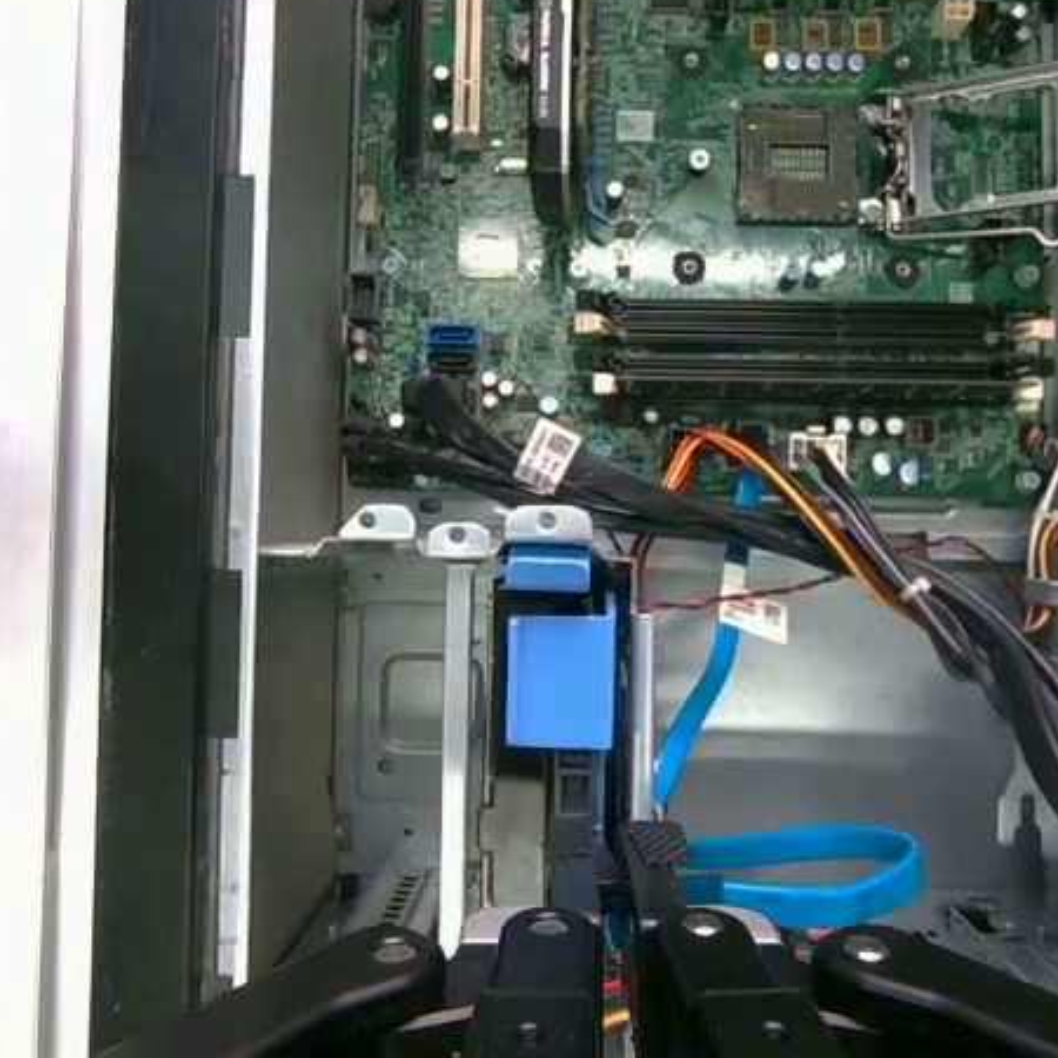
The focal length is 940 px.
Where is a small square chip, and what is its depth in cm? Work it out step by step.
Pixel: (798, 153)
Edge pixels: (739, 164), (854, 164)
Apparent size = 854 - 739 = 115 px
Real size ≈ 4.0 cm
Distance = focal length · real size / apparent size = 940 · 4.0 / 115 = 32.7 cm
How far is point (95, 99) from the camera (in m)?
0.359
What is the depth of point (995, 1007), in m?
0.096
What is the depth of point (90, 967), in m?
0.168
